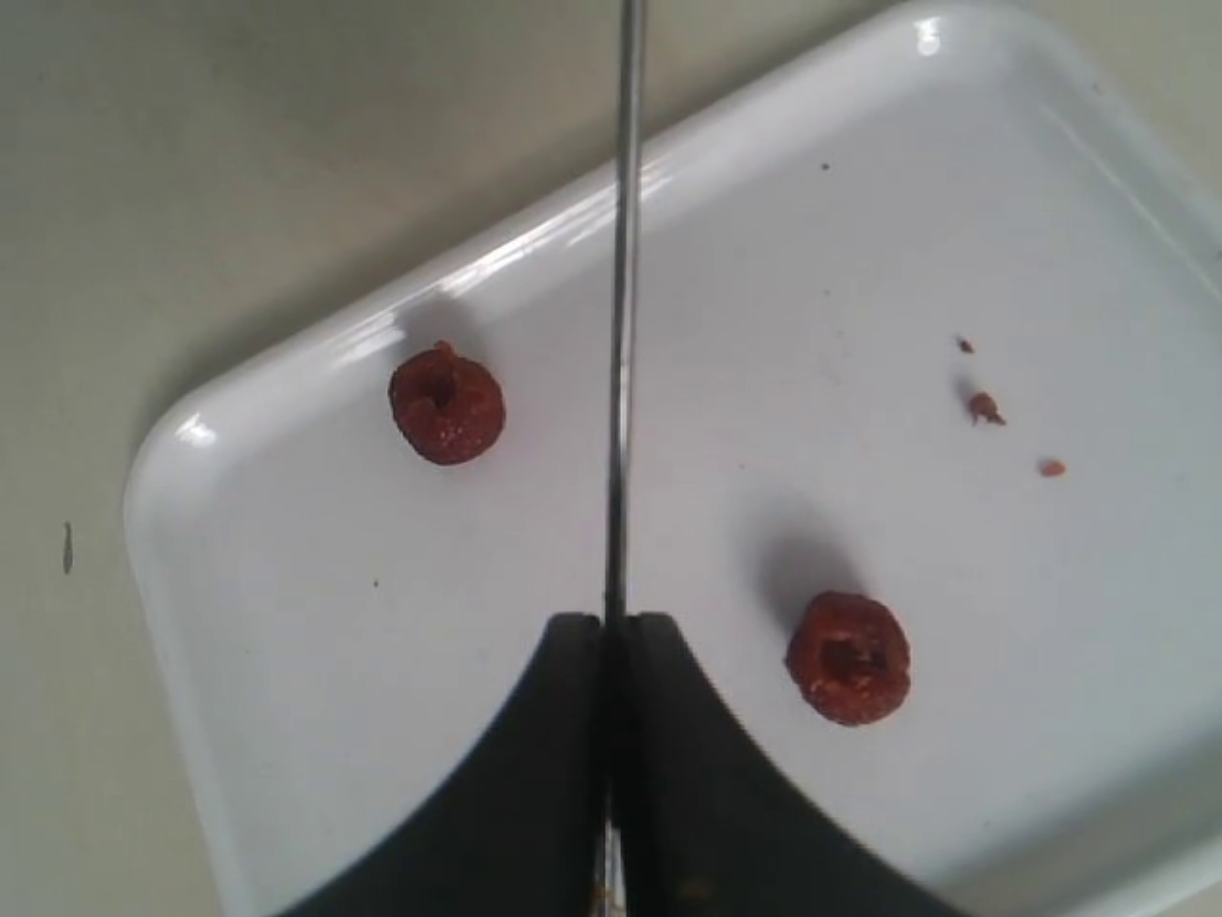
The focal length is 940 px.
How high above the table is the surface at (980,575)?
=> 0.0 cm
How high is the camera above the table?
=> 20.8 cm
